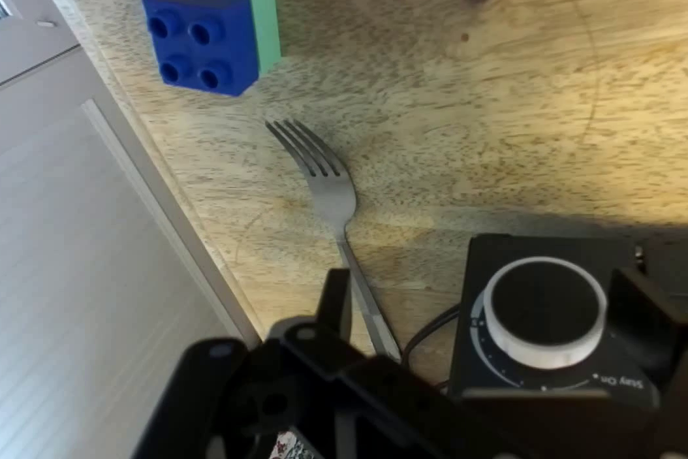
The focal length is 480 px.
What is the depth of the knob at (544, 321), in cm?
18.7
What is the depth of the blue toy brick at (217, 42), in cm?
17.2
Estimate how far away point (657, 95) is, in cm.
18.6
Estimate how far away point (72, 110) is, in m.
1.32
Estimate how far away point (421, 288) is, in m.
0.30
